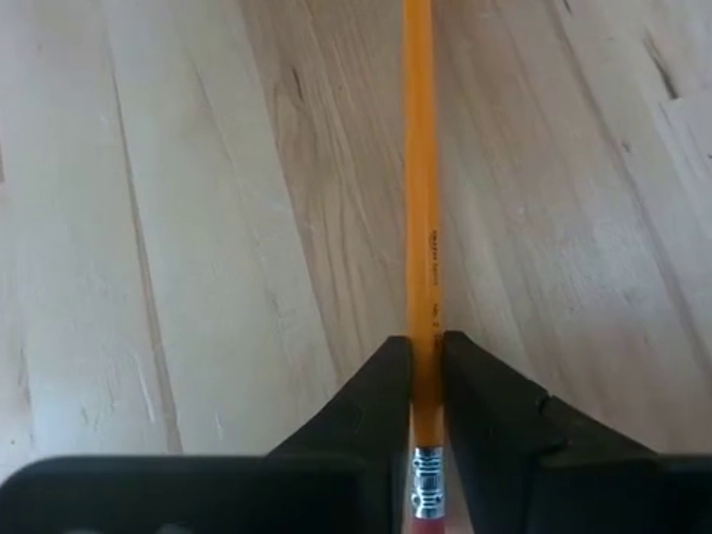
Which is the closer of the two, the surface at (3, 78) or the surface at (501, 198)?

surface at (501, 198)

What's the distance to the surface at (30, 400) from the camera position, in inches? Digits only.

4.7

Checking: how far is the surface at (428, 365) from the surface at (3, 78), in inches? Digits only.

5.3

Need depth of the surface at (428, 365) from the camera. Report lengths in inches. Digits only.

3.6

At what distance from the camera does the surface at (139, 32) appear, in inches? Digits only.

4.9

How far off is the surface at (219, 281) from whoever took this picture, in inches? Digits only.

4.4

